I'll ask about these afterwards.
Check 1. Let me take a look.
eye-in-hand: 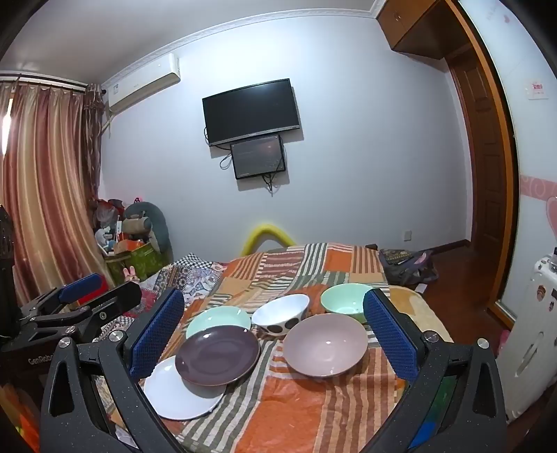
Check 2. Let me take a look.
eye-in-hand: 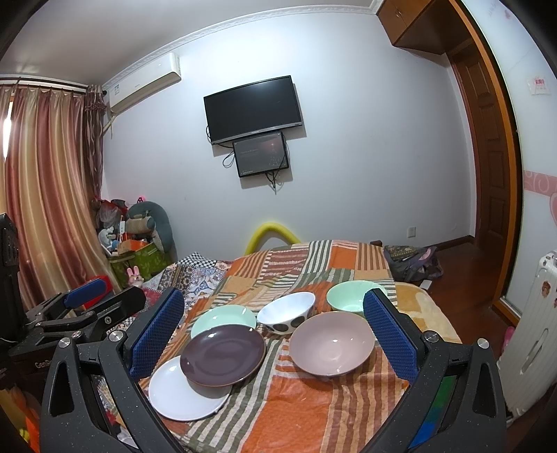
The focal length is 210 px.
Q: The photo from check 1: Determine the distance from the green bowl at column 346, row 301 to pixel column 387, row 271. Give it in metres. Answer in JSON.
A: {"value_m": 1.172}
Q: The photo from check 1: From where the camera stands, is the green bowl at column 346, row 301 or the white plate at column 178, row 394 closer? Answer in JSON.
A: {"value": "white plate"}
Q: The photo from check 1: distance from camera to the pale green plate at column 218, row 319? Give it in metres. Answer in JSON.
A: {"value_m": 0.567}
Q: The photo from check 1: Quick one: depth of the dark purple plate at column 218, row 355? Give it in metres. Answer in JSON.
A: {"value_m": 0.401}
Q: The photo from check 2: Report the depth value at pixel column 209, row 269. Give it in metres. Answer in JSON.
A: {"value_m": 1.113}
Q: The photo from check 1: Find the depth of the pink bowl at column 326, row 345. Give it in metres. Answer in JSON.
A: {"value_m": 0.382}
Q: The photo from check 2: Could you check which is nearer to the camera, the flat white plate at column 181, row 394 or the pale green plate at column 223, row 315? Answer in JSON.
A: {"value": "flat white plate"}
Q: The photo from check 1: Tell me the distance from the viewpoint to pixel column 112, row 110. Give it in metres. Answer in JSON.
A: {"value_m": 1.511}
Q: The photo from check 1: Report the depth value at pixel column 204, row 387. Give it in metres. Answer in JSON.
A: {"value_m": 0.337}
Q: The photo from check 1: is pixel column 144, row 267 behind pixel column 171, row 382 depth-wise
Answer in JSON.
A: {"value": true}
